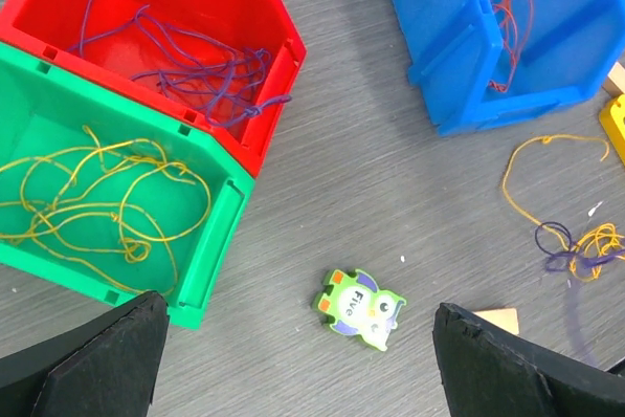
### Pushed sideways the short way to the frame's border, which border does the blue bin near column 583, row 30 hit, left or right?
right

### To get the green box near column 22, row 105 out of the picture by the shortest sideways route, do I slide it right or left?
left

